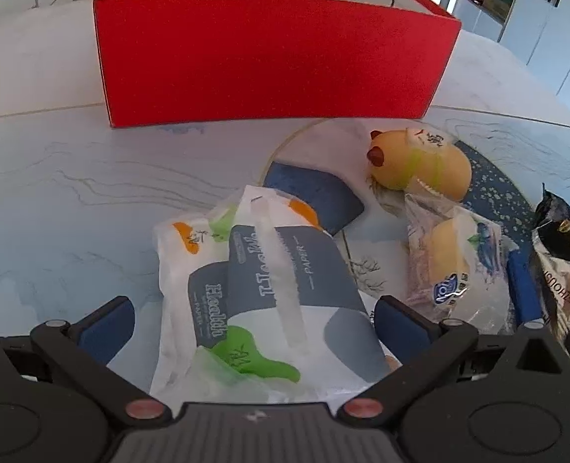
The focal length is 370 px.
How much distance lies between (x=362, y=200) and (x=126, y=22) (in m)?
0.197

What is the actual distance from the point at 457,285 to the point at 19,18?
0.633 meters

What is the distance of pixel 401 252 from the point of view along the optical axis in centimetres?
23.2

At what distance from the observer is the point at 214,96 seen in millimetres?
259

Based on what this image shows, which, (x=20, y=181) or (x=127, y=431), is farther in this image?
(x=20, y=181)

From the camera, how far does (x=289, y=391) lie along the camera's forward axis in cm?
11.4

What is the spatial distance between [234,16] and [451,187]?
181 millimetres

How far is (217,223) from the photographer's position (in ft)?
0.532

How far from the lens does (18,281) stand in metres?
0.174

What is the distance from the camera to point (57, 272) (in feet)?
0.601

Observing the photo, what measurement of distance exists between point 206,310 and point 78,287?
0.313 feet

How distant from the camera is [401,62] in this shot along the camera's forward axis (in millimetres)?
269

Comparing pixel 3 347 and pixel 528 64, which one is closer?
pixel 3 347

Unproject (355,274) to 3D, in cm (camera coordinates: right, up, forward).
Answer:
(4.2, -2.6, 21.7)

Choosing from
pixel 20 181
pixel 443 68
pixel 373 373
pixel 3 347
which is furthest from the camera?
pixel 443 68

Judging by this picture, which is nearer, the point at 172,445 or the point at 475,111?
the point at 172,445

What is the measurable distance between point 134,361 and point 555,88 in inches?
100.11

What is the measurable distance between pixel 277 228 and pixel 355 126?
0.615 feet

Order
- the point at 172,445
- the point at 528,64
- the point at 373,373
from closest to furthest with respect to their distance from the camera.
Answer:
the point at 172,445, the point at 373,373, the point at 528,64

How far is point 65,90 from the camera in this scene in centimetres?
28.4

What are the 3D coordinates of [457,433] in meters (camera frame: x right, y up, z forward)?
(0.031, -0.035, 0.053)

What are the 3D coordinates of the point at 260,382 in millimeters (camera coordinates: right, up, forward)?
(-7, -49, 113)

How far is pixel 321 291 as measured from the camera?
13.5 centimetres
